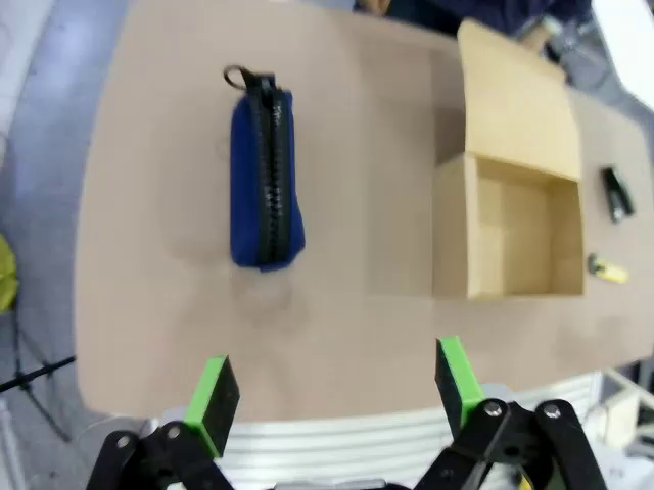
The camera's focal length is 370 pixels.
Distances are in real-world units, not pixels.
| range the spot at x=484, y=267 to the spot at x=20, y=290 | 1495 mm |
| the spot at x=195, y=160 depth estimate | 446 mm |
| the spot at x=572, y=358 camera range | 585 mm |
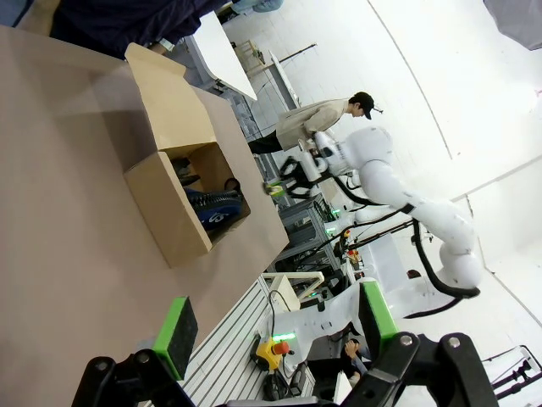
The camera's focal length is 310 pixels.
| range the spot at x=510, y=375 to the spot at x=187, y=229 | 2855 mm |
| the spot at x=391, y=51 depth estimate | 3709 mm |
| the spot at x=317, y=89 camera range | 4161 mm |
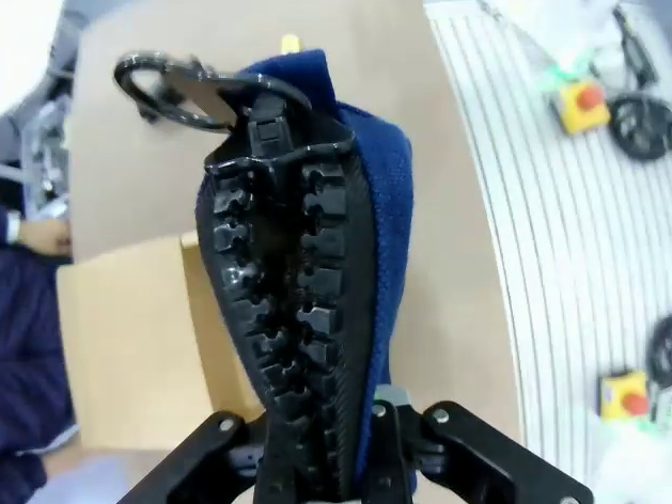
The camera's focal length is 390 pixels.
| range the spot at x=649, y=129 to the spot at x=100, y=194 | 941 mm |
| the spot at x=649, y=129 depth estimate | 516 mm |
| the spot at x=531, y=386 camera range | 555 mm |
